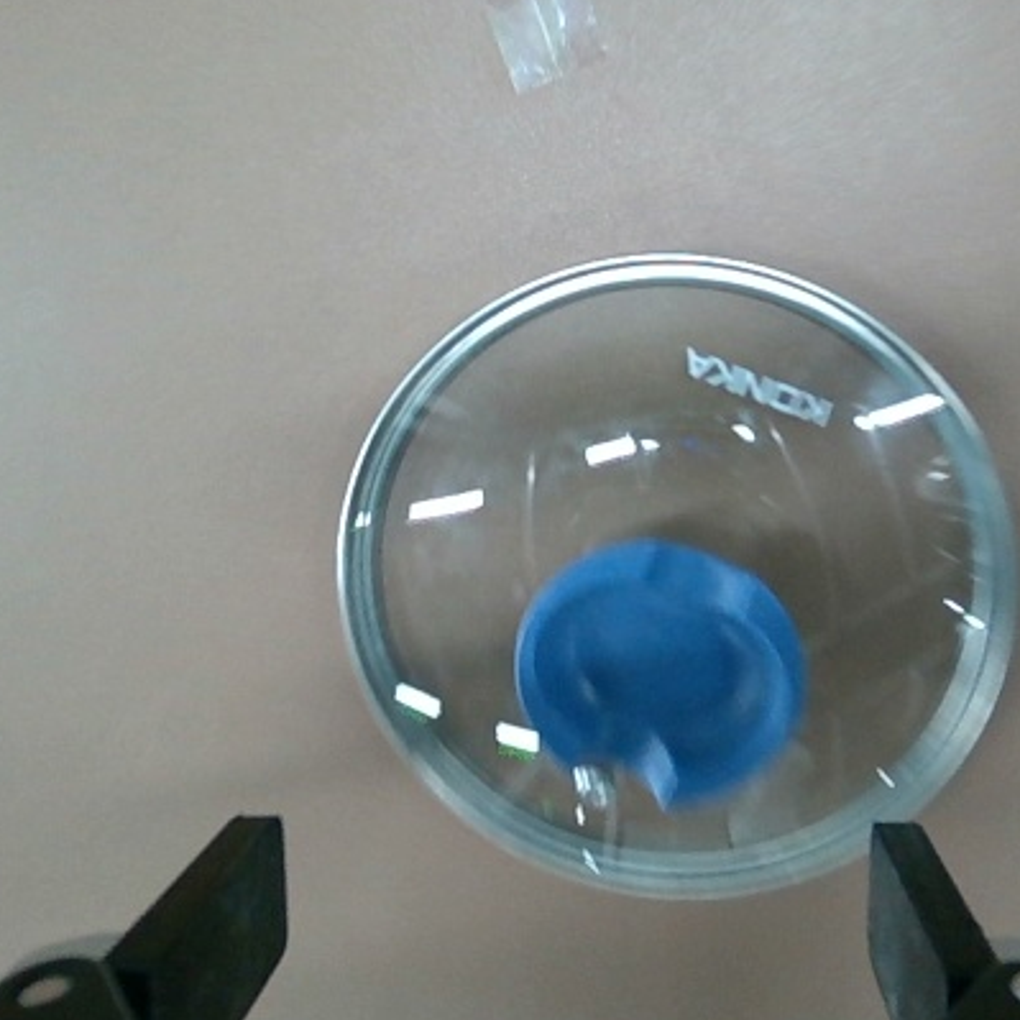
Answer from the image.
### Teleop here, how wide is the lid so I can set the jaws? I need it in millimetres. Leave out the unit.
174

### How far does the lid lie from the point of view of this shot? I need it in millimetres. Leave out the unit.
244

